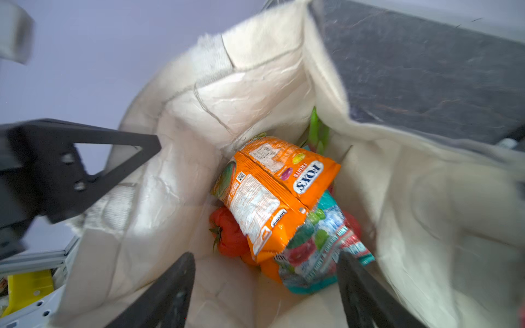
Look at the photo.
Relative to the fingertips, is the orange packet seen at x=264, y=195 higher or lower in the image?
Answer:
Higher.
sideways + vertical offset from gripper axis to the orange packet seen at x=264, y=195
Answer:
Right 0.1 in, down 1.9 in.
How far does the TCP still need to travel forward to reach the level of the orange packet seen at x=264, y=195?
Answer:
Around 4.5 in.
